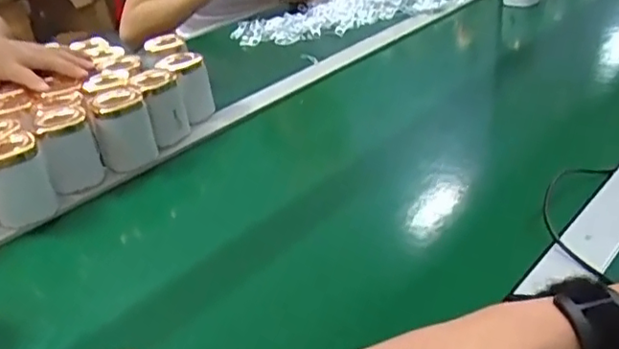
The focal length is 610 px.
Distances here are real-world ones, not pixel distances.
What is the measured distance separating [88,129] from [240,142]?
0.191 m

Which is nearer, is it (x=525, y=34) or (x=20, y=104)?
(x=20, y=104)

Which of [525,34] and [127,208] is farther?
[525,34]

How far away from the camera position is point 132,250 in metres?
0.680

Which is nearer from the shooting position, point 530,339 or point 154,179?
point 530,339

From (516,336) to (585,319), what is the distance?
0.035 meters

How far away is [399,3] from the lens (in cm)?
105.0

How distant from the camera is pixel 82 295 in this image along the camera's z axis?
2.100 feet

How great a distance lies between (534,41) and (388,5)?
0.252 m

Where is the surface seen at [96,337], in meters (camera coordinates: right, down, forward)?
(-0.158, 0.121, 0.449)

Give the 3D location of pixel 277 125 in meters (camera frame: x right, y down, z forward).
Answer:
(-0.041, -0.063, 0.779)

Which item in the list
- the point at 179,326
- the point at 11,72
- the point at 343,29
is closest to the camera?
the point at 179,326

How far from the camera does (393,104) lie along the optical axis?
1.034m

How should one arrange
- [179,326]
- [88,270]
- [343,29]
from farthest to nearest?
[343,29], [88,270], [179,326]

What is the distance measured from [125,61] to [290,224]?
0.339 meters

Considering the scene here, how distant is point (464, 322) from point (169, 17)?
973 millimetres

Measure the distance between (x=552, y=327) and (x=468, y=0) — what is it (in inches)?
37.05

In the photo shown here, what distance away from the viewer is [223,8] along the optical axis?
1.196 metres

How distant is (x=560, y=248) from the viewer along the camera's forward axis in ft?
1.494

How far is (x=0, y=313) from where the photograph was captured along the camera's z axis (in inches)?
22.99

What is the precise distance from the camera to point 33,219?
1.893ft

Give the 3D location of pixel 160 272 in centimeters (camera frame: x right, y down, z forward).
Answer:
(-17.4, 11.5, 71.0)

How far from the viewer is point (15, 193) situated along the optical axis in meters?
0.561
